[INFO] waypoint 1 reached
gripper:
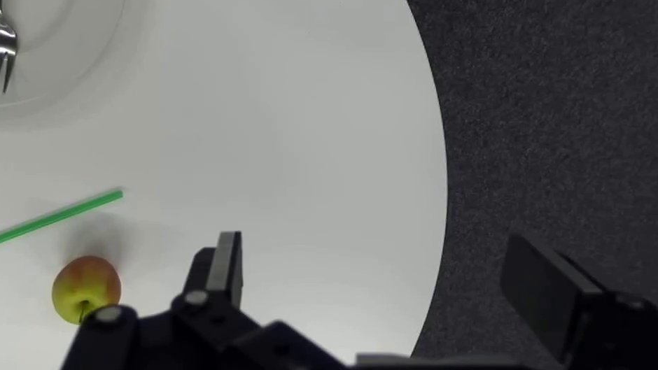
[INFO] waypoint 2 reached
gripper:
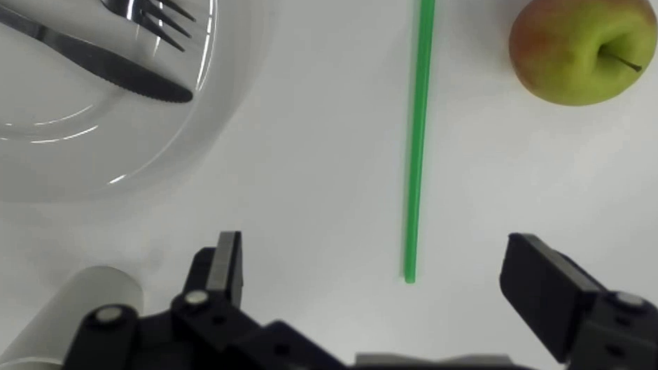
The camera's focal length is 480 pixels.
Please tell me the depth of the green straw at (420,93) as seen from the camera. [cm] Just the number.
32.1
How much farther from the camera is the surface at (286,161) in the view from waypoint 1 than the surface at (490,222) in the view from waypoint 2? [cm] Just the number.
16.4
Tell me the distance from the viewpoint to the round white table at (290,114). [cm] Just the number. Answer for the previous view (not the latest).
51.5
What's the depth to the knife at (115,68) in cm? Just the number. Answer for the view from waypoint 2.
26.7
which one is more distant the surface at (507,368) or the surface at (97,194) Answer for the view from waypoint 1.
surface at (97,194)
